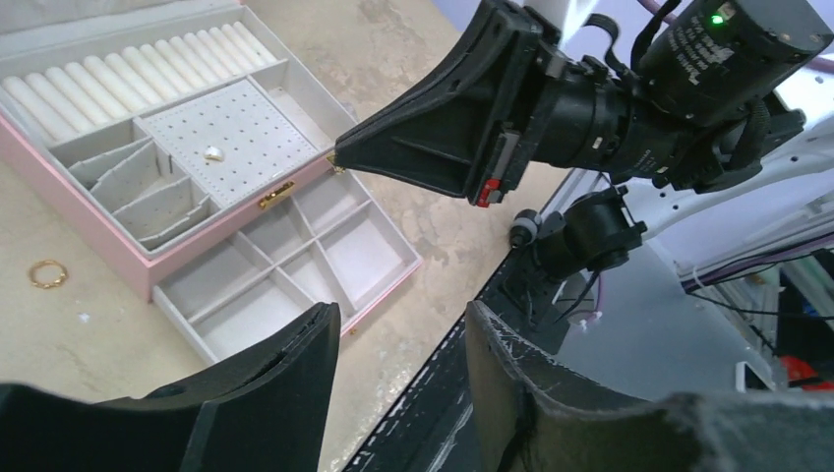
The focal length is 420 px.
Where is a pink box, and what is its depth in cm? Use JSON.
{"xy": [172, 123], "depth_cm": 32.7}
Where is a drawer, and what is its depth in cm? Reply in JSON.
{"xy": [323, 251], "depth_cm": 39.7}
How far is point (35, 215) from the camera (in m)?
0.318
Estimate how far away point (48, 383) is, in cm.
28.2
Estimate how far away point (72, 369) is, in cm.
29.2
